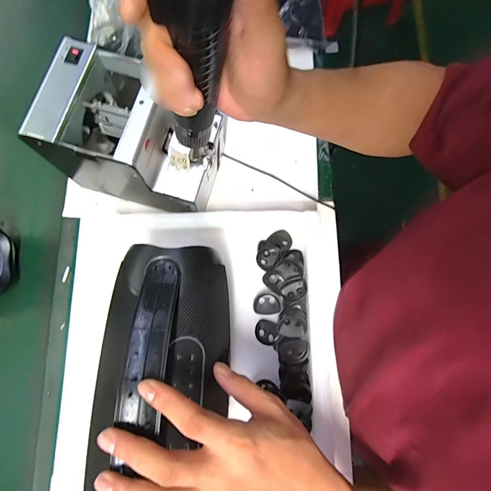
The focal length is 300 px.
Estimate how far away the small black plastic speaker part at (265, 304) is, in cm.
39.6
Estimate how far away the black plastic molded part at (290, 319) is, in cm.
38.0
